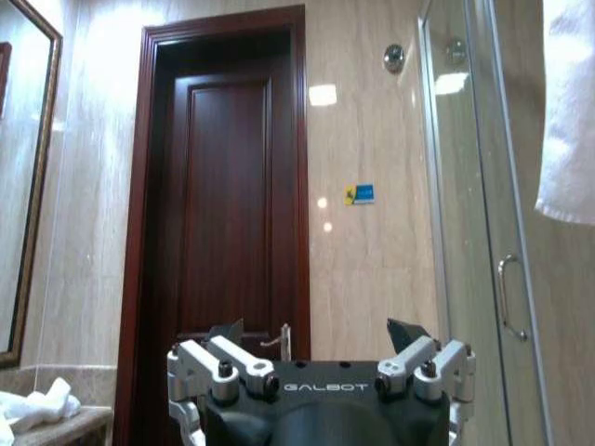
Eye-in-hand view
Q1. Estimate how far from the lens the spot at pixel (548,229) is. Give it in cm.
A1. 73.7

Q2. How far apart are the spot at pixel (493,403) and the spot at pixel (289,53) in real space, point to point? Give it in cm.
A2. 137.3

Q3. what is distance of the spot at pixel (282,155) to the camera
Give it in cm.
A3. 146.0

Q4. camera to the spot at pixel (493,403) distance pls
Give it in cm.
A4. 83.4

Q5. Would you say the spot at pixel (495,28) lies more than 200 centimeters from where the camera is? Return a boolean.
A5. false

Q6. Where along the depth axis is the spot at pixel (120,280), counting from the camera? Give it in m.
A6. 1.345

